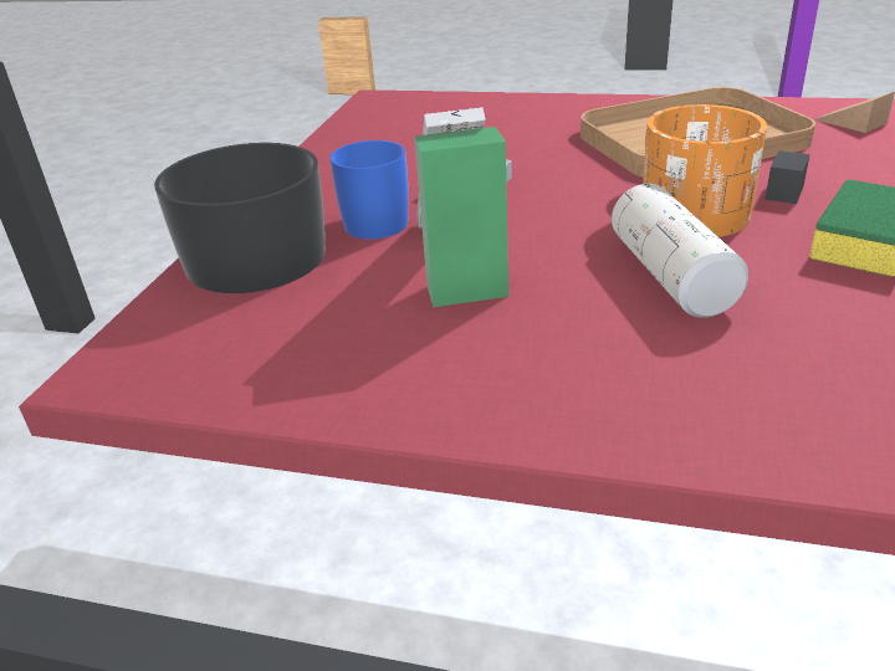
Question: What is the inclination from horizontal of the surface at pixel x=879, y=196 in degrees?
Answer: about 0°

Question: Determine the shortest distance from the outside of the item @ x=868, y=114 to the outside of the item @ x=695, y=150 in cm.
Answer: about 23.7 cm

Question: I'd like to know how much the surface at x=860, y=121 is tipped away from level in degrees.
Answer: about 89°

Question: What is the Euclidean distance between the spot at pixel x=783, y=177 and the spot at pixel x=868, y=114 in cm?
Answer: about 21.5 cm

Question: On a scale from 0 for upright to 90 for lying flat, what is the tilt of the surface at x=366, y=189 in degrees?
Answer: about 1°

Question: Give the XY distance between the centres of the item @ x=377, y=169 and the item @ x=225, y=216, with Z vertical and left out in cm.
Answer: about 11.5 cm

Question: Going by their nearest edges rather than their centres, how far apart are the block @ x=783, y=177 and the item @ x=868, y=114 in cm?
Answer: about 17.0 cm

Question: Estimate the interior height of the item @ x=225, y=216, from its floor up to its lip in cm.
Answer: about 7.3 cm

